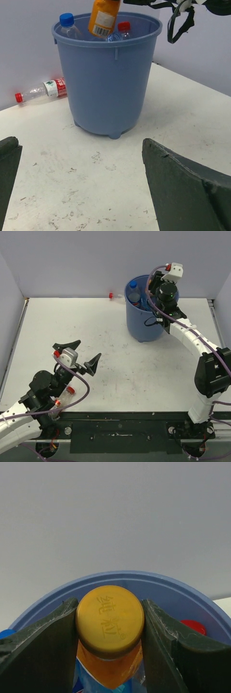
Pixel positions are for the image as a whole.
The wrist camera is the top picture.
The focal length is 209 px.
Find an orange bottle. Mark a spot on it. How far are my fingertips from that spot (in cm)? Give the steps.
Where the fingertips would meet: at (79, 141), depth ≈ 14.9 cm
Orange bottle: at (104, 17), depth ≈ 39.7 cm
Ahead = object depth - fingertip depth = 39.7 - 14.9 = 24.8 cm
Right of the fingertips ≈ 3.8 cm
Down from the fingertips ≈ -21.0 cm
Straight-line distance = √(ahead² + right² + down²) = √(24.8² + 3.8² + (-21.0)²) = 32.7 cm
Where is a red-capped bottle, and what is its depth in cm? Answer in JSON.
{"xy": [123, 28], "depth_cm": 54.1}
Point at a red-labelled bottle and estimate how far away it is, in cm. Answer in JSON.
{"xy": [43, 91], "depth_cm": 71.2}
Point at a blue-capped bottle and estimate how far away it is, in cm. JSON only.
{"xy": [67, 24], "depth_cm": 43.3}
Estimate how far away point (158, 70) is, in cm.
86.1
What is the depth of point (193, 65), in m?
0.82
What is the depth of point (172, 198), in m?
0.09
